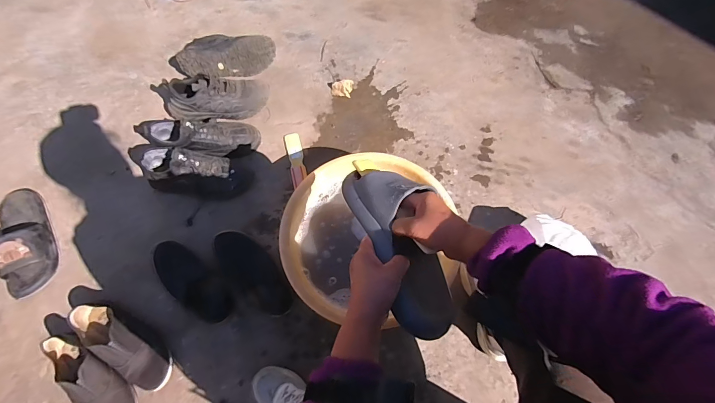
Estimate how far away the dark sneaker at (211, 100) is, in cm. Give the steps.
Edges: (152, 90), (269, 90)
Physical size across the line of sight: about 34.7 cm
Apparent size = 269 - 152 = 117 px
Focal length: about 350 px
Depth = focal length * physical size / apparent size = 350 * 34.7 / 117 = 103.8 cm
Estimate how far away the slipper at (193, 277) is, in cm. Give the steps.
Edges: (156, 245), (225, 319)
Physical size across the line of sight: about 25.6 cm
Apparent size = sqrt((225 - 156)^2 + (319 - 245)^2) = 101 px
Depth = focal length * physical size / apparent size = 350 * 25.6 / 101 = 88.7 cm
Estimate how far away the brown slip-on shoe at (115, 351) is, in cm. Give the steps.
Edges: (73, 308), (166, 383)
Physical size across the line of sight: about 27.9 cm
Apparent size = sqrt((166 - 73)^2 + (383 - 308)^2) = 119 px
Depth = focal length * physical size / apparent size = 350 * 27.9 / 119 = 82.1 cm
